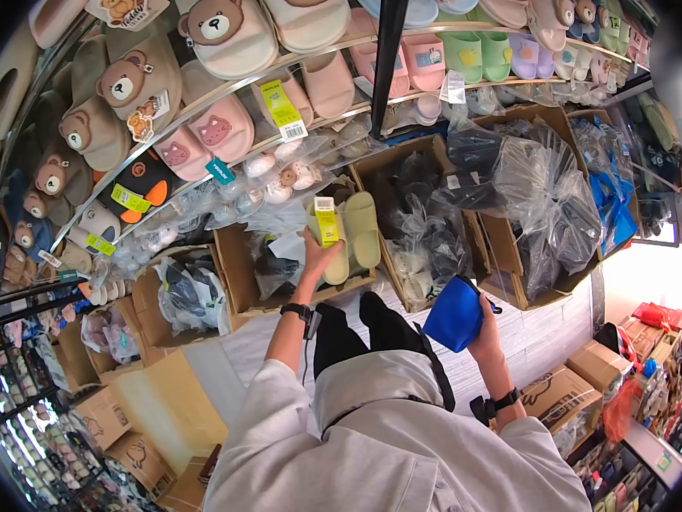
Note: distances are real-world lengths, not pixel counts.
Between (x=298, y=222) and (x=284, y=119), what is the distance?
0.377 meters

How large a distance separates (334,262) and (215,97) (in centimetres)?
54.1

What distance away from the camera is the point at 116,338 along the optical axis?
95.8 cm

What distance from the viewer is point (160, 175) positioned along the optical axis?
1.670ft

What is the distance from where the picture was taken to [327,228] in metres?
0.703

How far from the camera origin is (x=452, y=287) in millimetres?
516

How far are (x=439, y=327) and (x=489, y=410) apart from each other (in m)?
0.213

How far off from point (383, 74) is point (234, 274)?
2.978 feet

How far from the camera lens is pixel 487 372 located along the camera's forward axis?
1.376 ft

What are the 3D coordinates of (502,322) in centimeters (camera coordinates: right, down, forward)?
(110.8, 44.8, 150.5)

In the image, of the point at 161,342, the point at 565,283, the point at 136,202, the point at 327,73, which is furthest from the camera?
the point at 161,342

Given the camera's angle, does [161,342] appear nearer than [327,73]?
No

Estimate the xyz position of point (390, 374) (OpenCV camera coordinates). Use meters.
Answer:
(0.102, 0.245, 0.498)

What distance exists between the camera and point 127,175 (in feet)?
1.477

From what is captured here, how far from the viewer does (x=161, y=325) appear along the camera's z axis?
1144 mm

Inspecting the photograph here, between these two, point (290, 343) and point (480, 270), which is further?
point (480, 270)

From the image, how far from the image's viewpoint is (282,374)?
1.365ft

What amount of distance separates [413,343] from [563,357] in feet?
6.205

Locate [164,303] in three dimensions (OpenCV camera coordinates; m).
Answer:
(-0.962, 0.254, 1.177)

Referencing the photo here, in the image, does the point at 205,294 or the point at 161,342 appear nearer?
the point at 205,294

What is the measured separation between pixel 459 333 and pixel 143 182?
2.630 feet

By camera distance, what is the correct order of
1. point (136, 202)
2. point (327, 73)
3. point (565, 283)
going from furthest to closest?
point (565, 283) → point (136, 202) → point (327, 73)

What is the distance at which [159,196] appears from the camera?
21.59 inches
